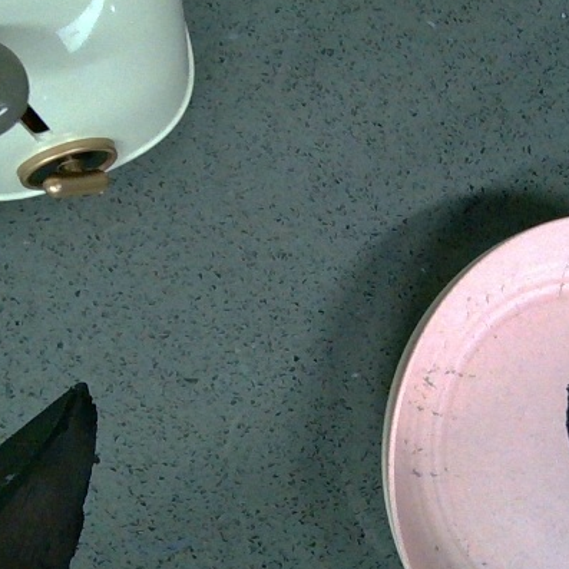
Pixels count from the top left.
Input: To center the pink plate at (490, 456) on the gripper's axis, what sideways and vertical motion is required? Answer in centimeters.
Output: It's 9.5cm right and 14.1cm down in the gripper's frame.
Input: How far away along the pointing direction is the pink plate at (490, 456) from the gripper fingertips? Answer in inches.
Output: 4.5in more.
